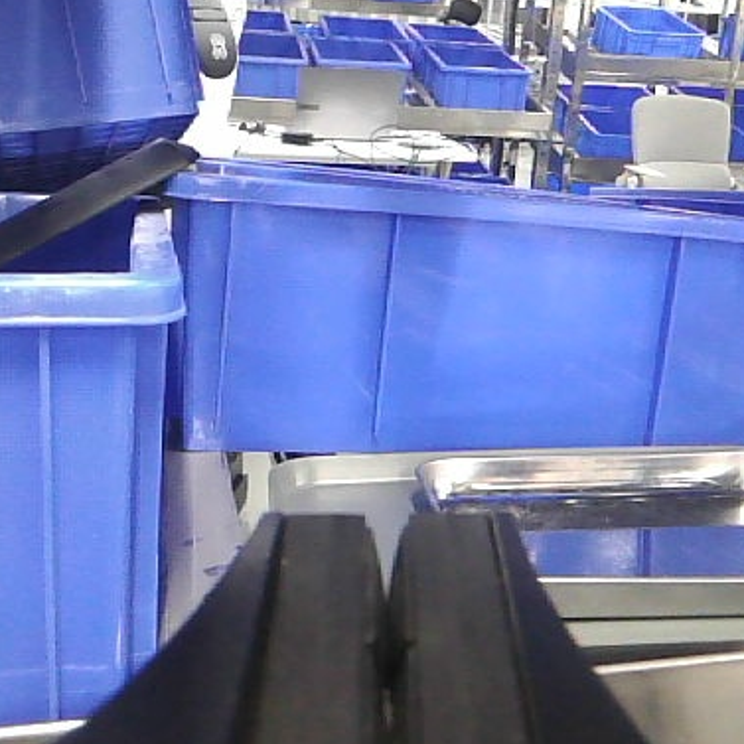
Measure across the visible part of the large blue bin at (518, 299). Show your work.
Physical size: about 17.3 cm
Edge pixels: (516, 445), (521, 192)
Size in the image = sqrt((521 - 516)^2 + (445 - 192)^2) = 253 px
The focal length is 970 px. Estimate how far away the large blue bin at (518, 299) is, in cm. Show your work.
Depth = focal length * physical size / size in the image = 970 * 17.3 / 253 = 66.3 cm
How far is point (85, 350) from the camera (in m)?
0.325
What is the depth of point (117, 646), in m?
0.356
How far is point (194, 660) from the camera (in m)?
0.085
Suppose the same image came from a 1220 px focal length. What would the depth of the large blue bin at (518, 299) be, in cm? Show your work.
Depth = focal length * physical size / size in the image = 1220 * 17.3 / 253 = 83.4 cm
